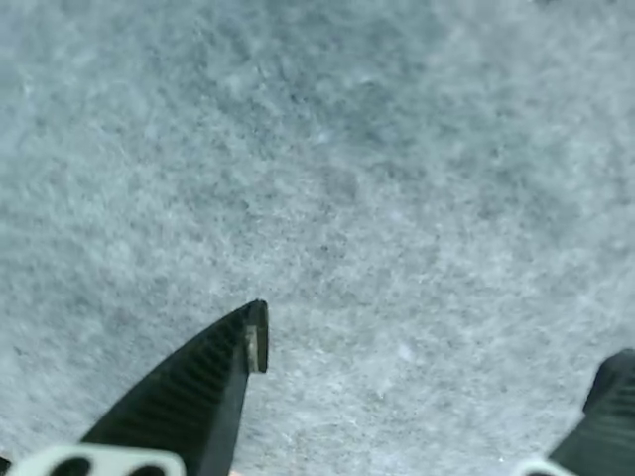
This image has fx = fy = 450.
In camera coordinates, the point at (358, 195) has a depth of 0.130 m.
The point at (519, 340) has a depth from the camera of 0.155 m.
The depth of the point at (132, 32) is 0.114 m.
